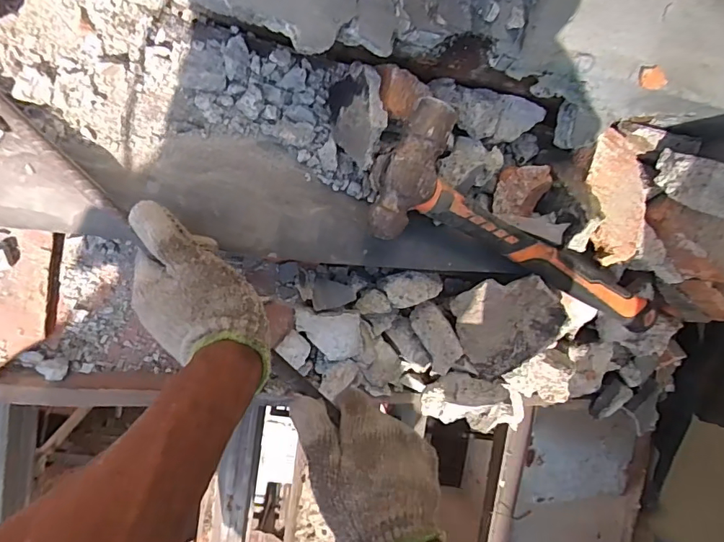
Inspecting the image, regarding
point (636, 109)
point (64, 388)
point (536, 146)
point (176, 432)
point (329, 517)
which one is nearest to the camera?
point (176, 432)

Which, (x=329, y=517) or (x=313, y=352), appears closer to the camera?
(x=329, y=517)

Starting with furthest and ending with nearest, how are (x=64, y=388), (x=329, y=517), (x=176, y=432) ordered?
(x=64, y=388) → (x=329, y=517) → (x=176, y=432)

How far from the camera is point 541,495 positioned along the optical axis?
0.781m

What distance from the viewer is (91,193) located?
1.126 feet

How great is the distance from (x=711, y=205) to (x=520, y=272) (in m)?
0.204

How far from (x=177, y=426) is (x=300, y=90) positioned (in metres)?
0.294

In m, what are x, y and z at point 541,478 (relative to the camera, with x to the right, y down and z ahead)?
(0.286, 0.330, 0.776)

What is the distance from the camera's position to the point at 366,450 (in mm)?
376

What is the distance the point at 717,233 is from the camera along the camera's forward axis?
22.14 inches

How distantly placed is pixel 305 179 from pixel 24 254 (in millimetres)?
233

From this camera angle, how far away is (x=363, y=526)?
354mm

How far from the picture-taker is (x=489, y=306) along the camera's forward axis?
50.3 centimetres

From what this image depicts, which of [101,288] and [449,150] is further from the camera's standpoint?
[449,150]

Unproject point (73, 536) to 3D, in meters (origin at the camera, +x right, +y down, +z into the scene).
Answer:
(-0.123, 0.113, 0.207)

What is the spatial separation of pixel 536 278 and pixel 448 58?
0.226m

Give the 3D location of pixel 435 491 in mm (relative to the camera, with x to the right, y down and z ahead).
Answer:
(60, 180, 397)

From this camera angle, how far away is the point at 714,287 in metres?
0.628

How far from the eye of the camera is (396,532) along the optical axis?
0.352 metres

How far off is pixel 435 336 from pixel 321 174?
20.4 cm

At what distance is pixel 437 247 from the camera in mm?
473

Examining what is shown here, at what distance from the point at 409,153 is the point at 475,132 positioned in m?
0.096

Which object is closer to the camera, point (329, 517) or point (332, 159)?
point (329, 517)
